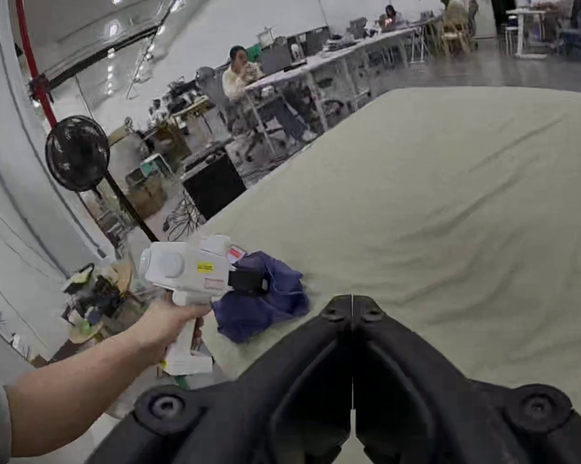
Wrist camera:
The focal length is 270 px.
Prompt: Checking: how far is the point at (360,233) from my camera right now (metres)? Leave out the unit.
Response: 0.595

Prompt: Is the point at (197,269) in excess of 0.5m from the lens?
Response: No

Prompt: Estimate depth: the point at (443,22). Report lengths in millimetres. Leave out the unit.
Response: 2987

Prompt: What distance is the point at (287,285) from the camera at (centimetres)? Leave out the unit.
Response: 52.5

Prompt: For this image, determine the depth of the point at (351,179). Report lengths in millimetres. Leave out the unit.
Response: 781

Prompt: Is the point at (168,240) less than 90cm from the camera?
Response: No

